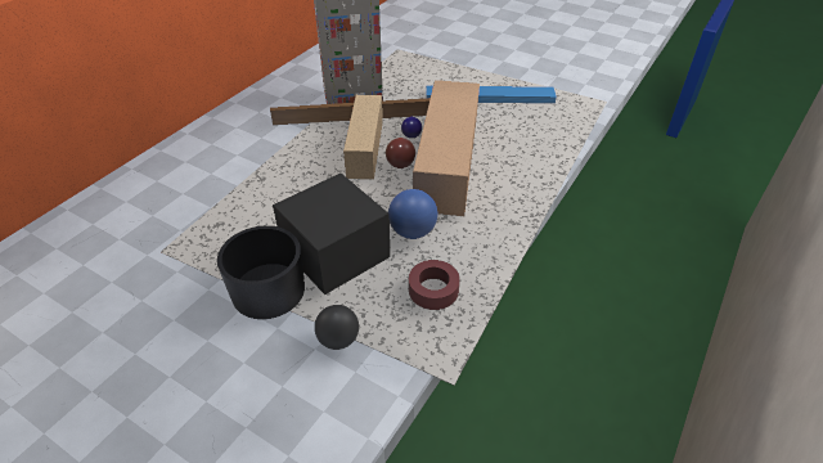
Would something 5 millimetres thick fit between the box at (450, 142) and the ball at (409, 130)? yes
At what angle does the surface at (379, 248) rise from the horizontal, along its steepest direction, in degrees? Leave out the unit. 90
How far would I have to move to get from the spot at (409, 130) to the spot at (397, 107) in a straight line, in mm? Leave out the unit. 65
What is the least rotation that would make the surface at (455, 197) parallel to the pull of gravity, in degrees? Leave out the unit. 0
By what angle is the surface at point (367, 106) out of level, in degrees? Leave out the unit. 0
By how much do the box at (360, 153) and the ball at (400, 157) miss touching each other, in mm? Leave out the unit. 13
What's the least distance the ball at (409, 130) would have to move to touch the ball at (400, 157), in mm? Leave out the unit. 34
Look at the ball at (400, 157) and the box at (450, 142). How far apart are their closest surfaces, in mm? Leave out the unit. 10
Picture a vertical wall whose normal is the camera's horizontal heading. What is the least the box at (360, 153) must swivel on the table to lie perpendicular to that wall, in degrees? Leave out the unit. 3
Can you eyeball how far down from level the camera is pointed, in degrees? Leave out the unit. 44
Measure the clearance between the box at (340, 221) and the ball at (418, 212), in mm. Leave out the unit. 17
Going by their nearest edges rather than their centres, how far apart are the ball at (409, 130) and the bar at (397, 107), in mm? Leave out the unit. 36
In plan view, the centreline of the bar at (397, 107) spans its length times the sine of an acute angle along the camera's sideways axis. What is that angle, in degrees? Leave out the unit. 83
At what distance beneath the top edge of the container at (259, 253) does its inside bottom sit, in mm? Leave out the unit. 51
